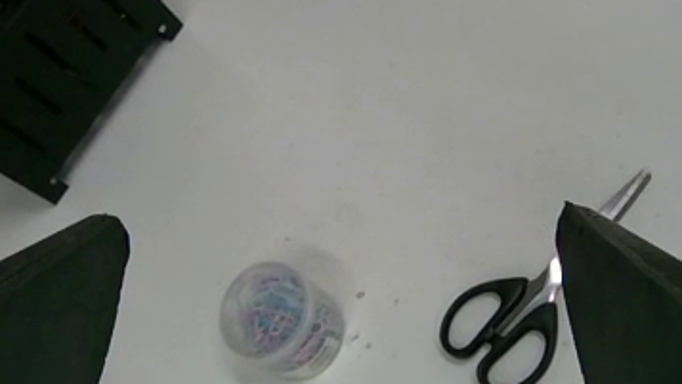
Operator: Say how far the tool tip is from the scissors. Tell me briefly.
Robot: It measures 30.7 cm.
